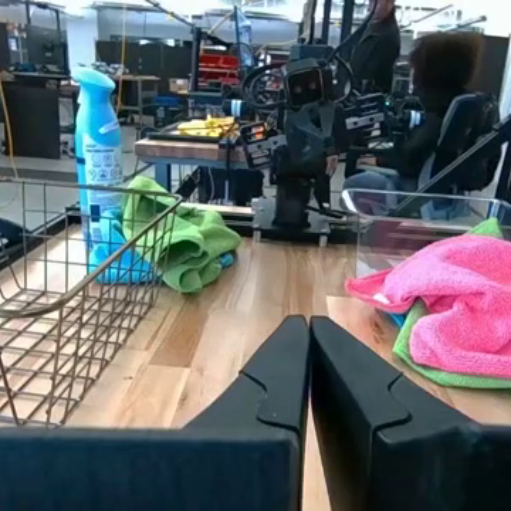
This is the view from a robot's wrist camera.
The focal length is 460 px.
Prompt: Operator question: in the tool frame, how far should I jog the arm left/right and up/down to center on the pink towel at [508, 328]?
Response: 20.9 cm right / 14.8 cm down

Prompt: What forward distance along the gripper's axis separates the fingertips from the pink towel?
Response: Around 27.9 cm

